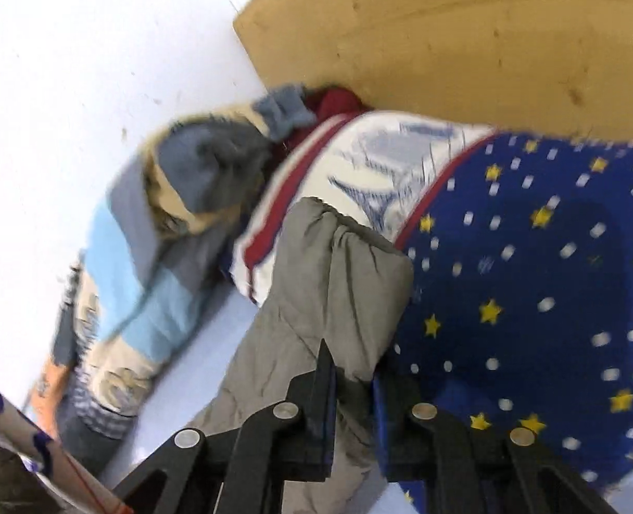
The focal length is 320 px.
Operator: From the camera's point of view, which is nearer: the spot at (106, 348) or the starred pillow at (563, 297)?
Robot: the starred pillow at (563, 297)
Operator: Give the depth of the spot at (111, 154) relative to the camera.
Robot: 72 centimetres
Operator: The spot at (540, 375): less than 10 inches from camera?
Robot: yes
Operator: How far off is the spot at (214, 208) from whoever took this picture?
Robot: 44 centimetres
